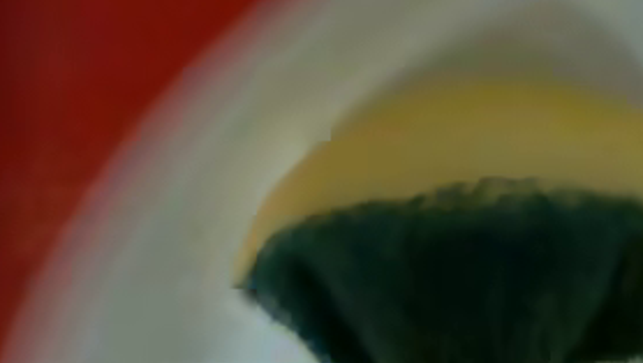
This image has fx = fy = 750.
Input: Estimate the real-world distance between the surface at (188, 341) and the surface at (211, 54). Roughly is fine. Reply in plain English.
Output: Just about 4 cm.
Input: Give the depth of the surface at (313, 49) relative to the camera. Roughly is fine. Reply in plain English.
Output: The camera is 10 cm from the surface at (313, 49).
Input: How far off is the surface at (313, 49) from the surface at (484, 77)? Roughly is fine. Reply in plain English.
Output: 2 cm
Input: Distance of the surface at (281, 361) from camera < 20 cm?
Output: Yep
